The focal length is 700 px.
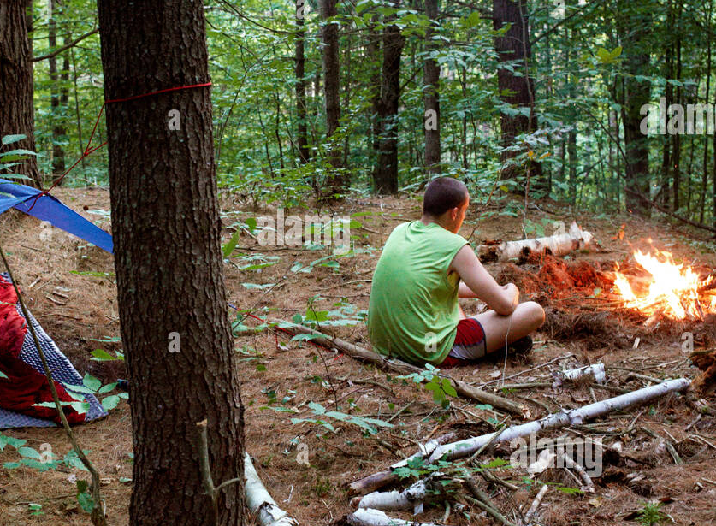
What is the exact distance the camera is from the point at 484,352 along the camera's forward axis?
4627 mm

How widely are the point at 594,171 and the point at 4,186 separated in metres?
11.3

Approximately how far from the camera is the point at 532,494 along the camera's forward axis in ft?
9.37

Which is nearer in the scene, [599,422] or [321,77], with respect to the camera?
[599,422]

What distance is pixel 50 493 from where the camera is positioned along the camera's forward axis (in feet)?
10.2

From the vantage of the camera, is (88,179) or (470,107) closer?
(470,107)

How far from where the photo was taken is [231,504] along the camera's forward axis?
2.07m

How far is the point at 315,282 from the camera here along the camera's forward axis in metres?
6.51

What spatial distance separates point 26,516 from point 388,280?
2428mm

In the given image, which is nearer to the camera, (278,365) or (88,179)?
(278,365)

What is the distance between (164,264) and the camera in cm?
197

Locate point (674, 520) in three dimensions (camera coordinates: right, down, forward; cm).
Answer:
(114, 93, 261)

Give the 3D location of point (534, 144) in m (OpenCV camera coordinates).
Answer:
(1.82, -1.24, 7.44)

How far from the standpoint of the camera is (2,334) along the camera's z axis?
3.68m

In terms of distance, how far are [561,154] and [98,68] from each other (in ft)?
27.2

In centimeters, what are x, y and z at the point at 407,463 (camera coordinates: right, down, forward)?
(20, 84, 293)

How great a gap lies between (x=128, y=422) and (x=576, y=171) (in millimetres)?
12574

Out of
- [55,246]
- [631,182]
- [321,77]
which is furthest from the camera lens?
[321,77]

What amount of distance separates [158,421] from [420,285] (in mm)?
2591

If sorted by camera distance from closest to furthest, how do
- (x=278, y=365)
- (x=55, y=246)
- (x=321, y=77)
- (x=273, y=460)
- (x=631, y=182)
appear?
1. (x=273, y=460)
2. (x=278, y=365)
3. (x=55, y=246)
4. (x=631, y=182)
5. (x=321, y=77)

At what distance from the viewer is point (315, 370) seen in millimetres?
4444

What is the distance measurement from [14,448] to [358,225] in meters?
2.34

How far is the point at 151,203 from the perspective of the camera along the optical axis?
1948mm
